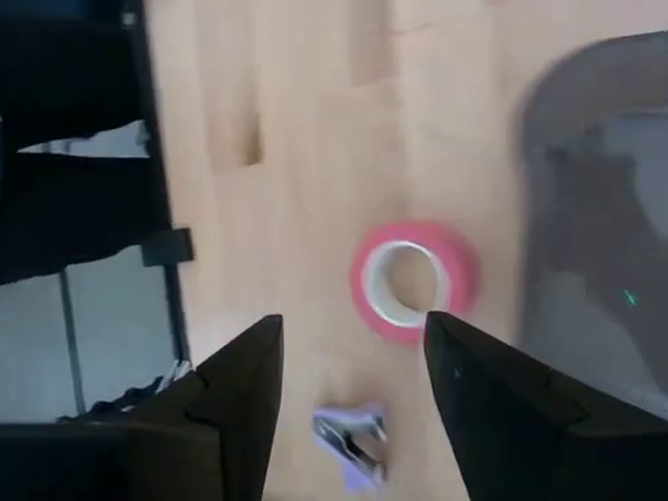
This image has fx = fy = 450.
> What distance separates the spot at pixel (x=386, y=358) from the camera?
Roughly 262 mm from the viewpoint.
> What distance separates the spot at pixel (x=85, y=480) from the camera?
Roughly 35 mm from the viewpoint.
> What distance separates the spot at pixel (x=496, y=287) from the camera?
Roughly 228 mm from the viewpoint.
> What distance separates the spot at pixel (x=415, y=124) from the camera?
Roughly 239 mm from the viewpoint.
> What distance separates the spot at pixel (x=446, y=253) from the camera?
Roughly 215 mm from the viewpoint.
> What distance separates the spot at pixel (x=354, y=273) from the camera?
Roughly 242 mm from the viewpoint.
